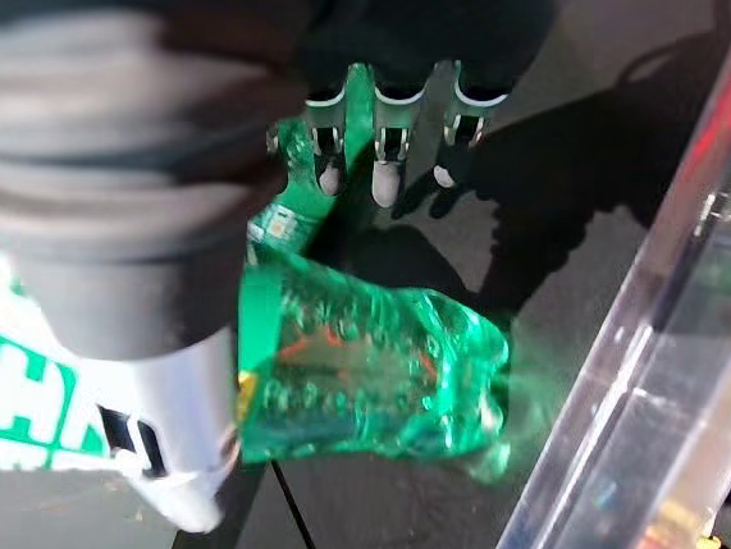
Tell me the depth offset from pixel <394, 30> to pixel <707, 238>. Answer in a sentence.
Pixel <707, 238> is more remote from the camera than pixel <394, 30> by 58 mm.
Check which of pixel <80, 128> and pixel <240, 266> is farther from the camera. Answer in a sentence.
Of pixel <80, 128> and pixel <240, 266>, the one farther from the camera is pixel <240, 266>.
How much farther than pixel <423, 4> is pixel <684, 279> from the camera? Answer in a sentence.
The distance from the camera to pixel <684, 279> exceeds that to pixel <423, 4> by 64 mm.
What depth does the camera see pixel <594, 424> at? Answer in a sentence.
Pixel <594, 424> has a depth from the camera of 142 mm.
